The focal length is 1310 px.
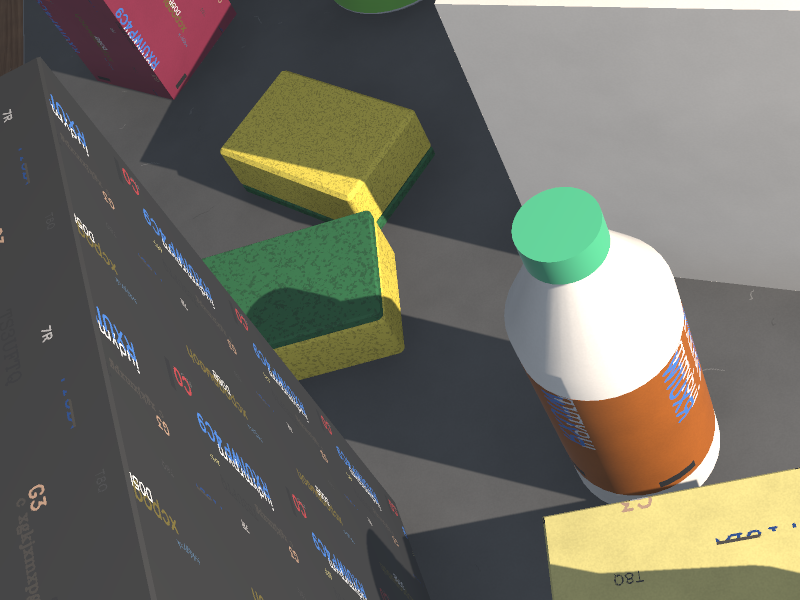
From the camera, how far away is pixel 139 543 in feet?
0.827

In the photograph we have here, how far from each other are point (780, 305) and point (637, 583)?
176 mm

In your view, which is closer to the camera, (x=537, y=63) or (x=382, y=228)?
(x=537, y=63)

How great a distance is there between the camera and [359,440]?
1.952ft

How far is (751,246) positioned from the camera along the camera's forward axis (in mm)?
545

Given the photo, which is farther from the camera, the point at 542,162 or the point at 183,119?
the point at 183,119

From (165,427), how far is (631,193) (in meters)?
0.294

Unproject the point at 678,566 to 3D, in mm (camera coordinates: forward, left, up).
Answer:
(435, -92, -88)

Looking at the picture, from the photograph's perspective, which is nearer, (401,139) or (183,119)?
(401,139)

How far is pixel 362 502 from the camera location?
0.495m

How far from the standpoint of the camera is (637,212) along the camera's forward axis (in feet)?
1.814

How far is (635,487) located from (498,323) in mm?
120

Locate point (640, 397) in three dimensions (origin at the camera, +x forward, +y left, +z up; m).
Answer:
(0.460, -0.084, -0.034)

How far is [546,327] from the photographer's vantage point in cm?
44.3

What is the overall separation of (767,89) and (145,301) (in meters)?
0.242

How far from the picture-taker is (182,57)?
76.3cm

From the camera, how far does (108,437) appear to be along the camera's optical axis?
0.269 metres
